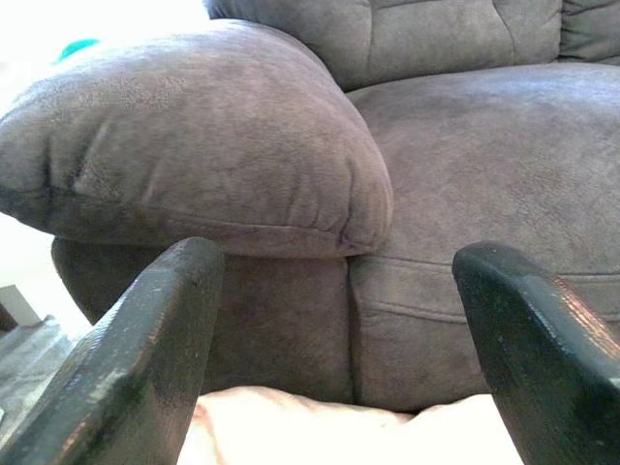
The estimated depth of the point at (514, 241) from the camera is 0.31 metres.
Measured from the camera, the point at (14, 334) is 0.89 metres away.
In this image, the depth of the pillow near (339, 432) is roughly 0.30 metres.
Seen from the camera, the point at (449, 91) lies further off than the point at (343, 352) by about 0.18 metres.
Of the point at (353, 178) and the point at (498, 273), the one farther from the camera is the point at (353, 178).
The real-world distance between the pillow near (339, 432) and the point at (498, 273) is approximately 0.27 metres.
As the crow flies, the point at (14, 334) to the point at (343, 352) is 0.91 metres.
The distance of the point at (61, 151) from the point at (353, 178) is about 0.16 metres.
